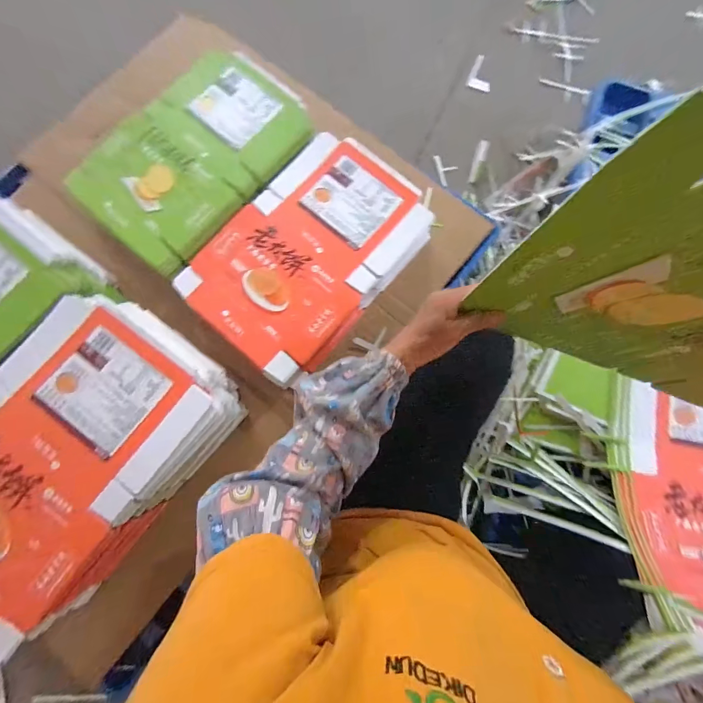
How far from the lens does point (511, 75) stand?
1.11 m

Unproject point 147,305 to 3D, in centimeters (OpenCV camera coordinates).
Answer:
(-47.4, -10.8, 79.7)

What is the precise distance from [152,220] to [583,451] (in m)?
0.96

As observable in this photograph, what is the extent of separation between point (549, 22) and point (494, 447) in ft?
4.51

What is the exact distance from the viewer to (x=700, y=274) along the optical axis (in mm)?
246

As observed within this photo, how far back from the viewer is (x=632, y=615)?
0.51m

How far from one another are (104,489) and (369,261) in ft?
1.88

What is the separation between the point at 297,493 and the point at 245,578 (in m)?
0.11

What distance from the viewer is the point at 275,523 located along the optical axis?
265 millimetres

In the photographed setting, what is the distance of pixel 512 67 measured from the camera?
1.09 metres

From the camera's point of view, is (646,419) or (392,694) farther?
(646,419)

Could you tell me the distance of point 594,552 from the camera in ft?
1.82

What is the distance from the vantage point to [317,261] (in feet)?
2.17

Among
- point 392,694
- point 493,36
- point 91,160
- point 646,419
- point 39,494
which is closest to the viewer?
point 392,694

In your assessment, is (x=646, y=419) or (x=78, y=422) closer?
(x=78, y=422)

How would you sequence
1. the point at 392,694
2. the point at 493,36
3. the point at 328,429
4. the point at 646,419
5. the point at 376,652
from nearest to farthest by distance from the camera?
the point at 392,694 < the point at 376,652 < the point at 328,429 < the point at 646,419 < the point at 493,36

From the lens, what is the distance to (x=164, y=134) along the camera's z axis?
0.71 meters

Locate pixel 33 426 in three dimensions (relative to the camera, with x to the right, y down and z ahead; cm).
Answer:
(-48.5, 11.5, 52.4)

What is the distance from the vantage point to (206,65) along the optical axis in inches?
29.22

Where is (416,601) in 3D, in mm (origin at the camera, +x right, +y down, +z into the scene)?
(48, 185, 254)

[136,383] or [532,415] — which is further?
[532,415]

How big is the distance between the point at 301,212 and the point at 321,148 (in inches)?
6.05

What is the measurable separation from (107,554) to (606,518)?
82.5cm
